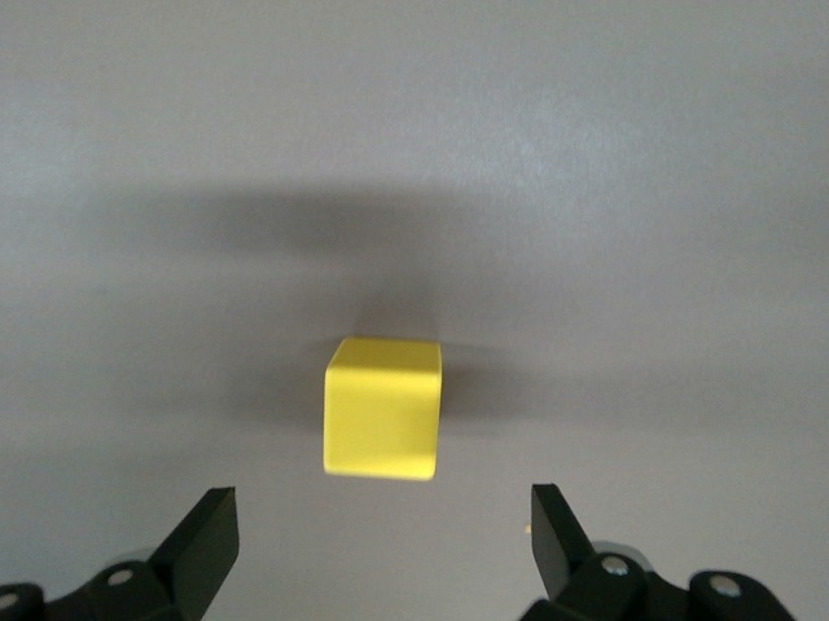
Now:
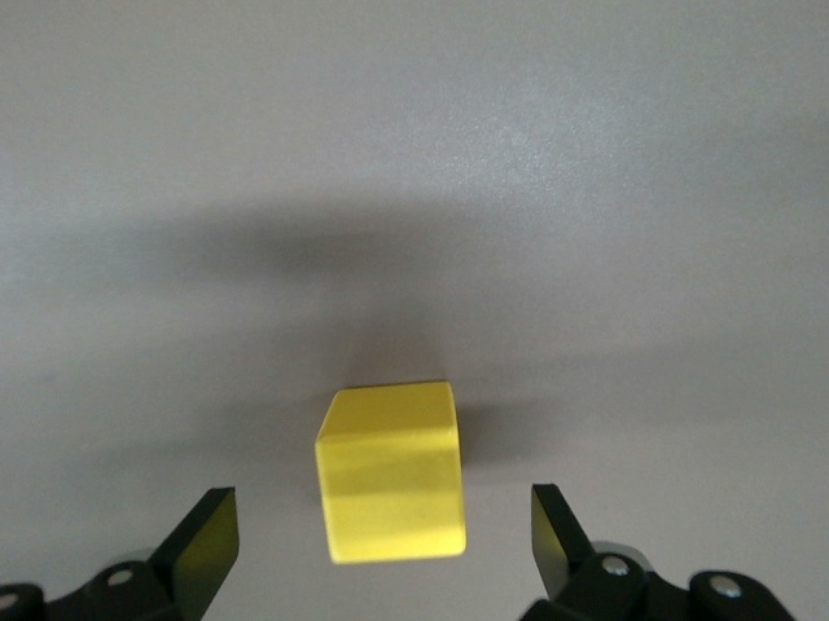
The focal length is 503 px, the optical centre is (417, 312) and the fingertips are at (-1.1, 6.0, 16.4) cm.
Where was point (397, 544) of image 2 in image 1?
[379, 463]
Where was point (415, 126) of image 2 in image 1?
[443, 125]
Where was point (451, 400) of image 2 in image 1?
[440, 356]
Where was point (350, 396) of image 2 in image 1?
[355, 343]
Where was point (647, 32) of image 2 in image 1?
[644, 77]
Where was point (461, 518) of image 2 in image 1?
[434, 449]
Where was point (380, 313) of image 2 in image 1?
[389, 278]
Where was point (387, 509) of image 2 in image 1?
[375, 434]
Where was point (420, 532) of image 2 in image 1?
[399, 456]
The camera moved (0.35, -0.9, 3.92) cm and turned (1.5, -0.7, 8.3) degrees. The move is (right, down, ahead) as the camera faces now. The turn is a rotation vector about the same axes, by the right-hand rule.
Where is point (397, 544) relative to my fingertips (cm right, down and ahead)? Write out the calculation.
Same point in image 1: (379, 463)
Lens distortion: small
Corrected for the turn = (379, 463) rotated by (-1.5, 0.7, -8.3) degrees = (408, 481)
Parallax in y = 481 - 544 = -63 px
Pixels from centre = 481 - 312 = 169 px
Depth = (focal length · move down - pixels from centre · move ahead) / parallax = (503 · (-0.9) - 169 · 3.92) / (-63) = (-452.7 - 662.48) / (-63) = -1115.18 / (-63) = 17.7 cm
Right of the camera = (x - centre x) · depth / focal length = (397 - 417) · 17.7 / 503 = -0.7 cm
Down from the camera = (y - centre y) · depth / focal length = (544 - 312) · 17.7 / 503 = 8.2 cm
Offset = (right, down, depth) - fingertips = (-0.7, 8.2, 17.7) - (-1.1, 6.0, 16.4) = (0.4, 2.2, 1.3) cm
Would the fingertips close on that exact spot? no
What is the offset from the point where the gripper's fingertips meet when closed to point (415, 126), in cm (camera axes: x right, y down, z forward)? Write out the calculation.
Same point in image 1: (443, 125)
Lens distortion: small
Corrected for the turn = (443, 125) rotated by (-1.5, 0.7, -8.3) degrees = (423, 138)
Parallax in y = 138 - 126 = 12 px
Pixels from centre = 138 - 312 = -174 px
Depth = (focal length · move down - pixels from centre · move ahead) / parallax = (503 · (-0.9) - (-174) · 3.92) / 12 = (-452.7 - (-682.08)) / 12 = 229.38 / 12 = 19.1 cm
Right of the camera = (x - centre x) · depth / focal length = (415 - 417) · 19.1 / 503 = -0.1 cm
Down from the camera = (y - centre y) · depth / focal length = (126 - 312) · 19.1 / 503 = -7.1 cm
Offset = (right, down, depth) - fingertips = (-0.1, -7.1, 19.1) - (-1.1, 6.0, 16.4) = (1.0, -13.1, 2.7) cm
Would the fingertips close on that exact spot? no
